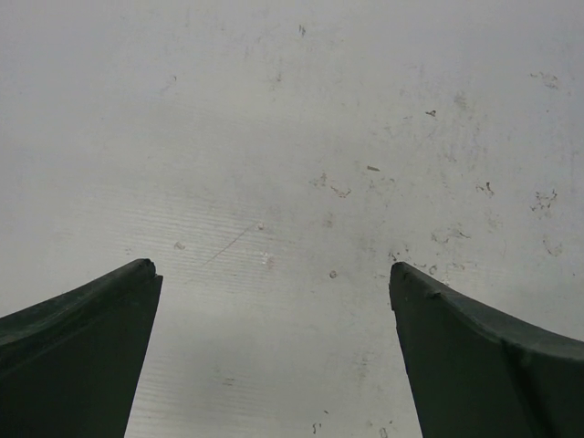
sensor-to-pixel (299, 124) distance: 376 millimetres
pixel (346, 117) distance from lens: 387 millimetres
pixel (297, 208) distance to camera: 361 millimetres
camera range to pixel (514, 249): 400 millimetres
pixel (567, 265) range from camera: 409 millimetres
